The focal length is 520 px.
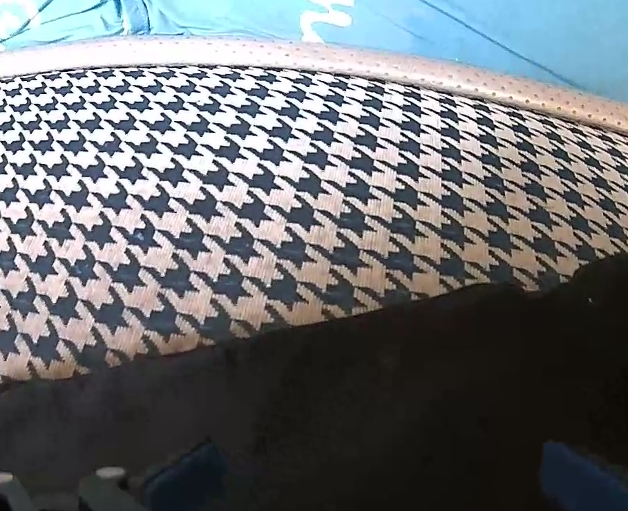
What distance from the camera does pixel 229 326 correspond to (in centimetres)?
20.1

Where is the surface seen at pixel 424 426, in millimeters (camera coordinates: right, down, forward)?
(38, 60, 172)

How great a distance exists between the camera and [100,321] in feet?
0.654

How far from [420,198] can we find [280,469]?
15.6 cm

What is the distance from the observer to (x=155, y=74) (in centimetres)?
34.8

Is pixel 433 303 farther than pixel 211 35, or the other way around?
pixel 211 35

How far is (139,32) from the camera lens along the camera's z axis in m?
0.376

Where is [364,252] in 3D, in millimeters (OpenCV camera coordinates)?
(23, -1, 232)

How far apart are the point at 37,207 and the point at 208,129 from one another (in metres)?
0.109

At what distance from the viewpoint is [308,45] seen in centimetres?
36.8

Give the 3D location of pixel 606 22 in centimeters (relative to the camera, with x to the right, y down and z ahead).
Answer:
(23.9, -20.9, 35.5)

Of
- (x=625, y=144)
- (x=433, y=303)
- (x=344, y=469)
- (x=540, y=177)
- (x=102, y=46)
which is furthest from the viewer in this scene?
(x=102, y=46)

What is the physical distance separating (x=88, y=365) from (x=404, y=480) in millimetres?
127

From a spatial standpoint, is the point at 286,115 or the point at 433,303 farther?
the point at 286,115

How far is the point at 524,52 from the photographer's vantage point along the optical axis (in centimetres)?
37.6

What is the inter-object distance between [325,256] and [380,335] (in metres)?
0.049

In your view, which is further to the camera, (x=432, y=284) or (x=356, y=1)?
(x=356, y=1)

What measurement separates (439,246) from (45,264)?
7.38 inches

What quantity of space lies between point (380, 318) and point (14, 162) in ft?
0.788

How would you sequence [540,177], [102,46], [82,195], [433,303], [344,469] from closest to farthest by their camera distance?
[344,469], [433,303], [82,195], [540,177], [102,46]

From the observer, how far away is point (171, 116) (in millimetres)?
307

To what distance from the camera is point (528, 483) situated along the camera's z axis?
0.511 feet

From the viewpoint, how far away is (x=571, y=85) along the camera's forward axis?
1.221 ft
